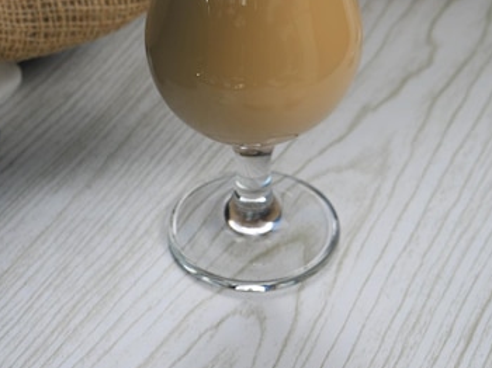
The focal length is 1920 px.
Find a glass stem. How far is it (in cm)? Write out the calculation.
Pixel: (253, 193)
Edge pixels: (252, 235), (253, 145)
Size in pixels = √((253 − 252)² + (235 − 145)²) = 90 px
Real size ≈ 3.5 cm
Distance = focal length × real size / size in pixels = 1920 × 3.5 / 90 = 74.7 cm
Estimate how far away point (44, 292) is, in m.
0.710
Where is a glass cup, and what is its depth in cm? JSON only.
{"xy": [252, 25], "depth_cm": 66.6}
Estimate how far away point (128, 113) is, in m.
0.804
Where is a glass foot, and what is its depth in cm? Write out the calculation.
Pixel: (255, 249)
Edge pixels: (169, 239), (338, 233)
Size in pixels = √((338 − 169)² + (239 − 233)²) = 169 px
Real size ≈ 6.5 cm
Distance = focal length × real size / size in pixels = 1920 × 6.5 / 169 = 73.8 cm
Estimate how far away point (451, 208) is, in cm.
74.9
